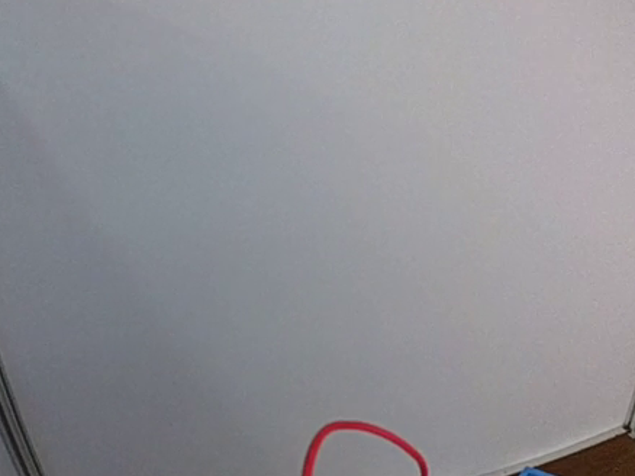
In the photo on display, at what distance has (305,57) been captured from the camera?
1.891 feet

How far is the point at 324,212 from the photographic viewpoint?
0.63m

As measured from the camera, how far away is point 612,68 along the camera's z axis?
0.68 m

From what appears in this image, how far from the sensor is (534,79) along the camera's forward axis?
65.3cm

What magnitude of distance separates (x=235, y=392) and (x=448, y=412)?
14.22 inches

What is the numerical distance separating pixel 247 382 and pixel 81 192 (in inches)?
13.54

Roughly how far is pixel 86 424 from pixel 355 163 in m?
0.54

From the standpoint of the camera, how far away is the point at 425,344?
719 mm

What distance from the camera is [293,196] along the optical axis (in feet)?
2.02

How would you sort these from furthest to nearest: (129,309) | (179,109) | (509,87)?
(509,87) > (129,309) > (179,109)

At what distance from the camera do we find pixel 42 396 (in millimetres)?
600

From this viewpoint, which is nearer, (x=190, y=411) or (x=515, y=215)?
(x=190, y=411)

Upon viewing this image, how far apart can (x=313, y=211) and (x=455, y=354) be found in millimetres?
330

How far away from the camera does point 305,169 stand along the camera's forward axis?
2.009 ft

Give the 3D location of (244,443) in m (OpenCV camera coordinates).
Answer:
(-0.111, 0.311, 0.691)

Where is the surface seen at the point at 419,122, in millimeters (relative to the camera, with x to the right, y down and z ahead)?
(136, -154, 631)

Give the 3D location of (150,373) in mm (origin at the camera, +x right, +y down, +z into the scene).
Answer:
(-232, 186, 629)

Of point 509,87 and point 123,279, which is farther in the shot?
point 509,87

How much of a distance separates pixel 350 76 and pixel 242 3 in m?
0.16

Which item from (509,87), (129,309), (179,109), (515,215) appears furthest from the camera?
(515,215)

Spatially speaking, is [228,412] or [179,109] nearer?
[179,109]

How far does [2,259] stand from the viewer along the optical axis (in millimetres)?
545

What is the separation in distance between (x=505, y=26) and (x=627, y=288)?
0.54 metres
